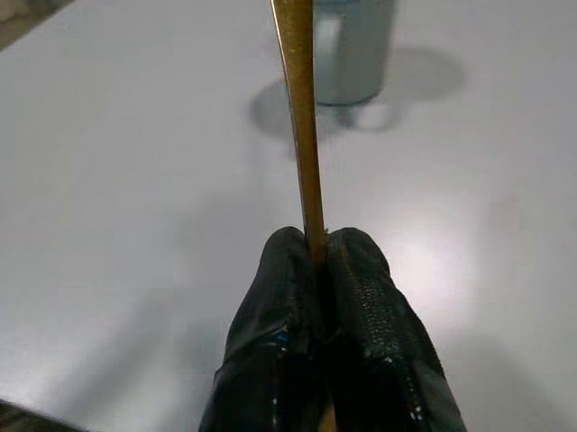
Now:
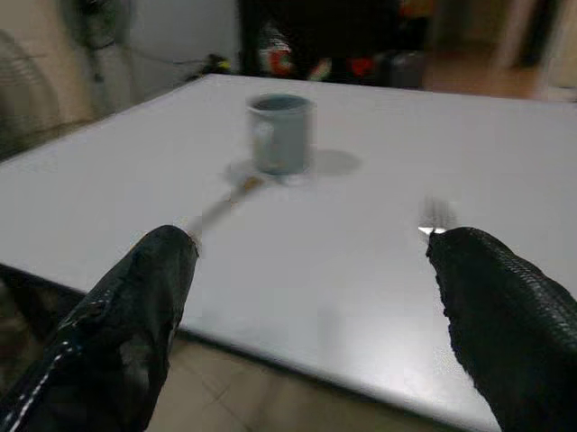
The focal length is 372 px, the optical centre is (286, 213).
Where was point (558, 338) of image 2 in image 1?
on the gripper
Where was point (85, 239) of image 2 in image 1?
[57, 283]
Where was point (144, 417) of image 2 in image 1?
on the gripper
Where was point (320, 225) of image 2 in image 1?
[448, 207]
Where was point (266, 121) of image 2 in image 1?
[329, 18]
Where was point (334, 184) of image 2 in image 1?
[440, 118]
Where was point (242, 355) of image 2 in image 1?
out of view
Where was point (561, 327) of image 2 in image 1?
on the gripper
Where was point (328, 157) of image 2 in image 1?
[408, 63]
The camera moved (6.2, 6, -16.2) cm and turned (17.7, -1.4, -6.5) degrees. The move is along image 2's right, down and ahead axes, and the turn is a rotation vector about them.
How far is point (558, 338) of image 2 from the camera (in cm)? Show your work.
Match in image 1: it moves with the camera, so can't triangulate
Estimated depth ≈ 6.0 cm
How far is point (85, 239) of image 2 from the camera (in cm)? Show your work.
Match in image 1: (57, 283)
Lens distortion: small
Corrected for the turn = (57, 283) rotated by (-17.7, 1.4, 6.5) degrees = (33, 381)
Shift in y = 381 - 239 = 142 px
Pixels from centre = 381 - 213 = 168 px
Depth = (focal length · move down - pixels from centre · move ahead) / shift = (372 · 6 - 168 · (-16.2)) / 142 = (2232 - (-2721.6)) / 142 = 4953.6 / 142 = 34.9 cm
